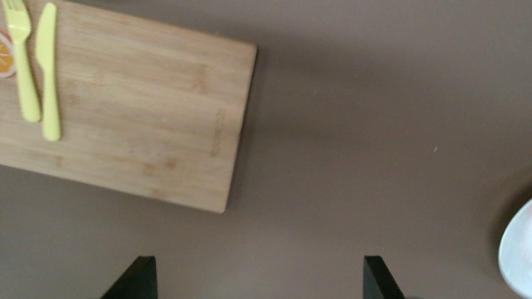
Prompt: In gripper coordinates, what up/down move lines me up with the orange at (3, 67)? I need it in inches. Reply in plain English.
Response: The up/down move of the end effector in its own frame that lines it up with the orange at (3, 67) is 4.6 inches up.

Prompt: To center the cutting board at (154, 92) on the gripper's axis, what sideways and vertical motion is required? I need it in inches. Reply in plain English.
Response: To center the cutting board at (154, 92) on the tool axis, the gripper moves 5.8 inches left and 3.3 inches up.

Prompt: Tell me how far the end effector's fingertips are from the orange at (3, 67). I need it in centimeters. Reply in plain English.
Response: The gap between the jaw tips and the orange at (3, 67) is about 43.7 centimeters.

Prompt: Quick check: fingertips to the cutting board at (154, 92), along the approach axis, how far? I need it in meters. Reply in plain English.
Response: To be level with the cutting board at (154, 92), the gripper must still advance 0.272 meters.

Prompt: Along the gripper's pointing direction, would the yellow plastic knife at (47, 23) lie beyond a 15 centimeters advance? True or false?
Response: true

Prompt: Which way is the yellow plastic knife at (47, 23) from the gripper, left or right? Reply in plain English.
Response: To reach the yellow plastic knife at (47, 23), the hand has to go left.

